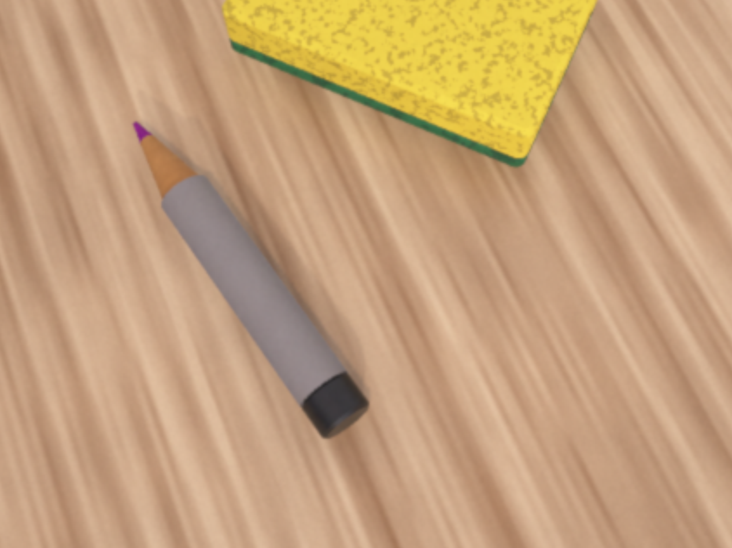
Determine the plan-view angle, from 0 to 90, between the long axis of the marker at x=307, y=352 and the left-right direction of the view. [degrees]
54 degrees
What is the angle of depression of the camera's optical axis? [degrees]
71 degrees
